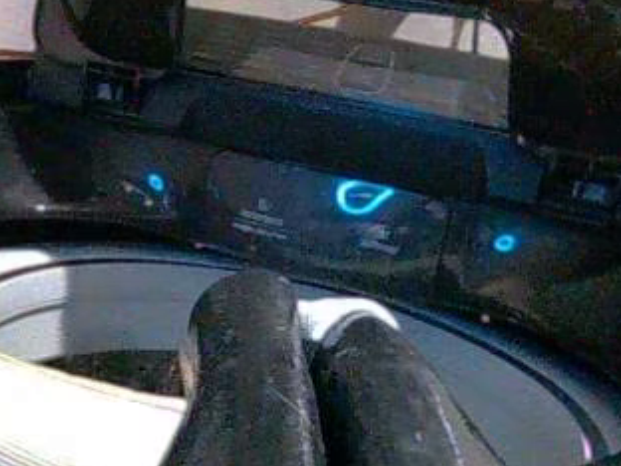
Prompt: distance from pixel (188, 228) to pixel (217, 94), in inches? No need to be exact. Number only.
Response: 4

Prompt: For this image, determine the depth of pixel (588, 241). Use inches. No need to be exact. Number only.
Response: 22

Prompt: What's the depth of pixel (78, 453) in this frame, in inches? No need to be exact. Number only.
Response: 8

